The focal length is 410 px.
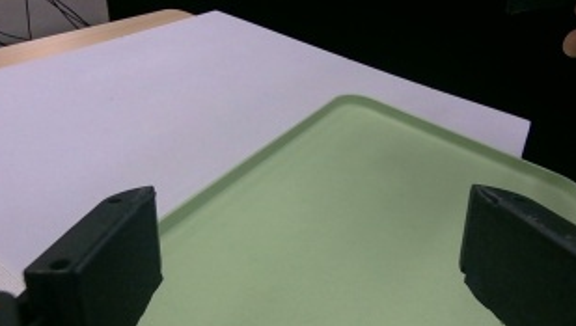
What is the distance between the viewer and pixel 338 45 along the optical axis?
1054 millimetres

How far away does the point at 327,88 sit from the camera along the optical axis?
1.712 ft

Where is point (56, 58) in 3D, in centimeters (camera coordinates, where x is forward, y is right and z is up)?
(46.8, -26.9, 12.2)

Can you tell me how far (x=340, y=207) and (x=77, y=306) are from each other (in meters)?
0.293

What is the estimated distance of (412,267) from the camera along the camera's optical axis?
0.295 metres

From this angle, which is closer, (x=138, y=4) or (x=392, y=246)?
(x=392, y=246)

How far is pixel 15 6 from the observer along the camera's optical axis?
5.929 ft

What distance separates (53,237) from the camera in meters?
0.268

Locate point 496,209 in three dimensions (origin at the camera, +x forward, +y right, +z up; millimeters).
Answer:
(80, 41, -9)

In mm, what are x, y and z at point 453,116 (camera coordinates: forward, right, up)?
(520, 211, 59)

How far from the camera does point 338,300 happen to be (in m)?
0.264

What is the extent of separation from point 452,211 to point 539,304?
30.5 cm

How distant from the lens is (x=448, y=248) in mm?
316

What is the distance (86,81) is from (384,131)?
0.331 metres

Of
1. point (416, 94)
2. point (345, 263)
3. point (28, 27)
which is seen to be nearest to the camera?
point (345, 263)

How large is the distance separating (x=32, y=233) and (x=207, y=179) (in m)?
0.134

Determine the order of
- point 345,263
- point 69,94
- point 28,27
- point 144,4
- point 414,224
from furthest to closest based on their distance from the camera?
1. point 28,27
2. point 144,4
3. point 69,94
4. point 414,224
5. point 345,263

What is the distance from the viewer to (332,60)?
60.6 cm

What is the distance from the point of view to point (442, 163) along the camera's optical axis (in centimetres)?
41.4

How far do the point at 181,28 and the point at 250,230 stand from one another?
1.374ft

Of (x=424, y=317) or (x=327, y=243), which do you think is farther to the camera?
(x=327, y=243)

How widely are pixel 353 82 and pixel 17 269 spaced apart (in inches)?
17.13

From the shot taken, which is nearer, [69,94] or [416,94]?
[69,94]
